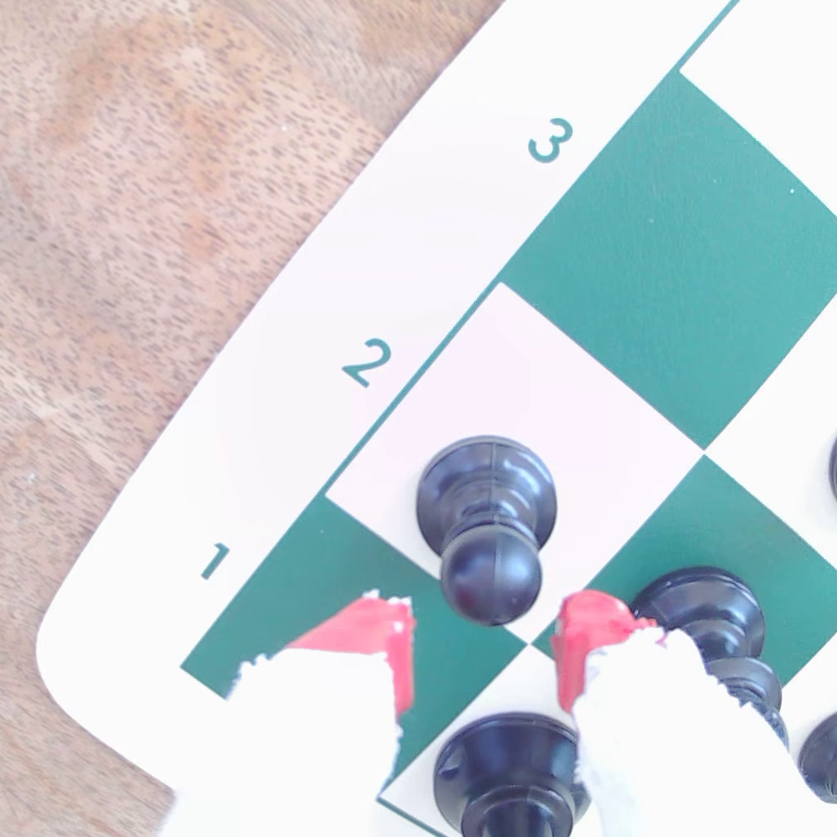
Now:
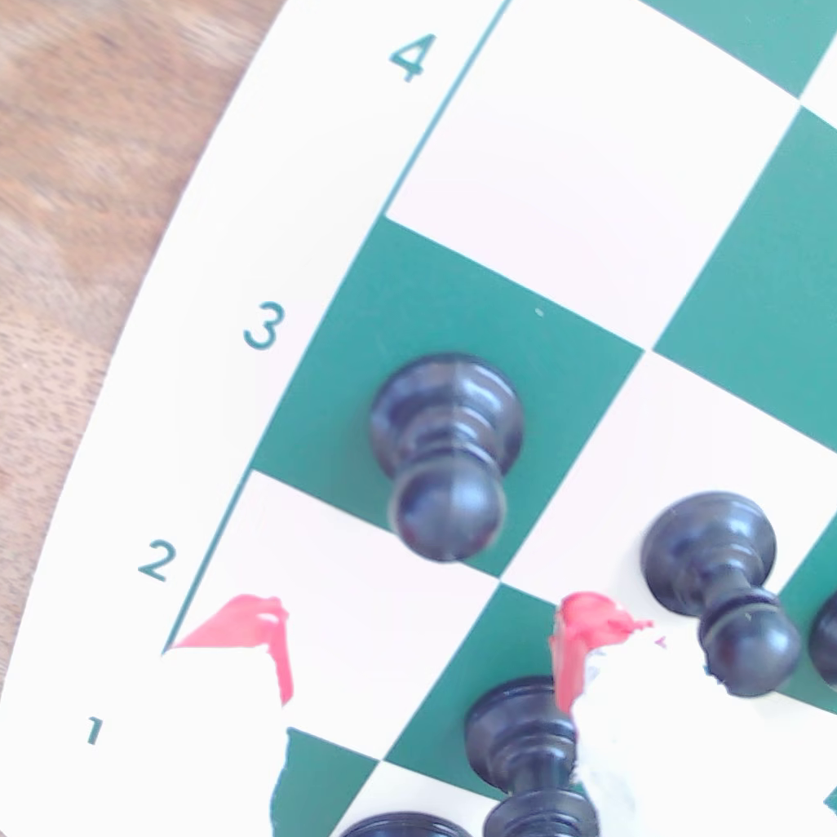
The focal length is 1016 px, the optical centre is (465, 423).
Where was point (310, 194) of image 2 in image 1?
[621, 36]
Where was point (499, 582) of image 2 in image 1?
[703, 453]
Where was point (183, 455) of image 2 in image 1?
[429, 252]
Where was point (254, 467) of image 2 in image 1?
[502, 279]
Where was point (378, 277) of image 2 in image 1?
[660, 121]
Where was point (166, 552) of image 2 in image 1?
[381, 354]
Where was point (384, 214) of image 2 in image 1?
[677, 70]
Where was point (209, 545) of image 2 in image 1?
[429, 355]
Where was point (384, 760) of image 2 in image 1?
[532, 644]
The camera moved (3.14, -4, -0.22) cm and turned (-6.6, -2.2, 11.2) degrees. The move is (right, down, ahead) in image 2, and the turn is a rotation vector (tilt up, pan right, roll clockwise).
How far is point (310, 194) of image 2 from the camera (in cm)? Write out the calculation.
In image 1: (621, 36)
Lens distortion: too large to triangulate
Depth ≈ 11.5 cm
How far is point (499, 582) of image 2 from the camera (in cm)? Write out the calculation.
In image 1: (703, 453)
Lens distortion: small
Without the rotation = (703, 453) rotated by (6.6, 2.2, -11.2) degrees = (736, 285)
Parallax in y = 285 - 582 = -297 px
Pixels from centre = 285 - 423 = -138 px
Depth = (focal length · move down - pixels from centre · move ahead) / parallax = (1016 · (-4) - (-138) · (-0.22)) / (-297) = (-4064 - 30.36) / (-297) = -4094.36 / (-297) = 13.8 cm
